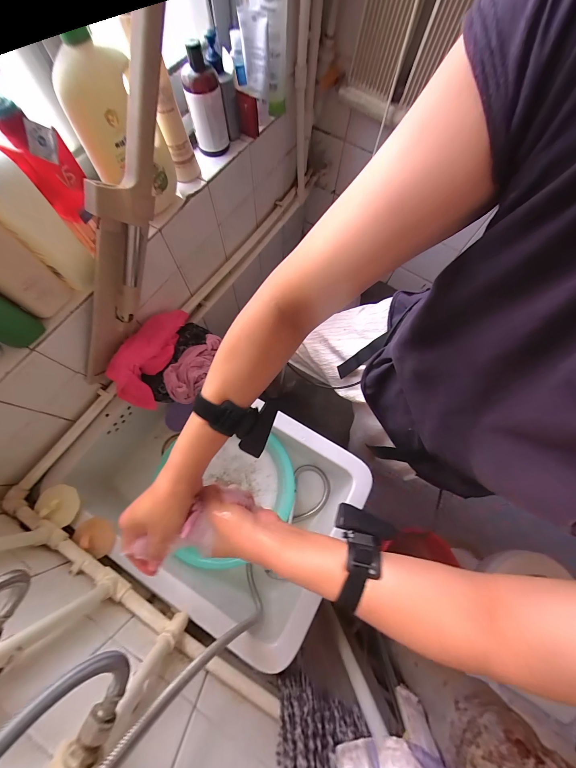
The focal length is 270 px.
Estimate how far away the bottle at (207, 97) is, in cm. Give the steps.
Edge pixels: (191, 39), (218, 156)
Real size ~ 23.3 cm
Apparent size = sqrt((218 - 191)**2 + (156 - 39)**2) = 120 px
Depth = focal length * real size / apparent size = 270 * 23.3 / 120 = 52.4 cm
